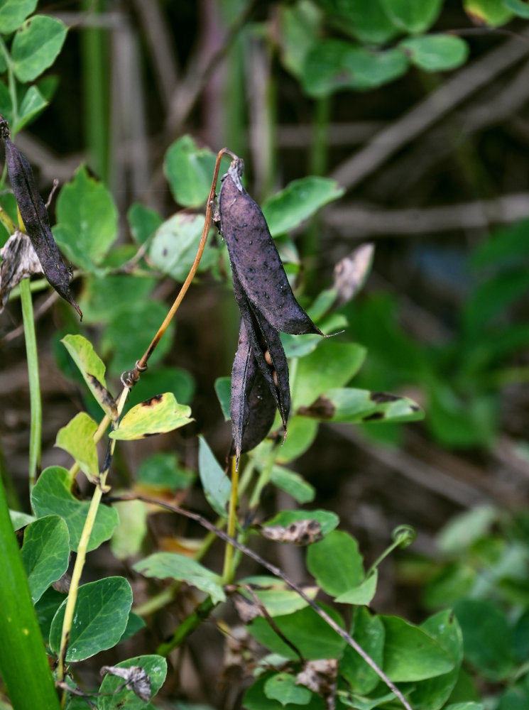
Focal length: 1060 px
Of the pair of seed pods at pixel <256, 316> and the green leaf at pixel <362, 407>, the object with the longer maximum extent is the pair of seed pods.
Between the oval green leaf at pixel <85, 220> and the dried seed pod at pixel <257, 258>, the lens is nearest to the dried seed pod.
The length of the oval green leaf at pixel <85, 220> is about 1.2 inches.
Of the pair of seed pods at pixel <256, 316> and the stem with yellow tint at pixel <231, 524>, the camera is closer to the pair of seed pods.
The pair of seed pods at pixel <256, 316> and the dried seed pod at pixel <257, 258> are 0.5 inches apart.
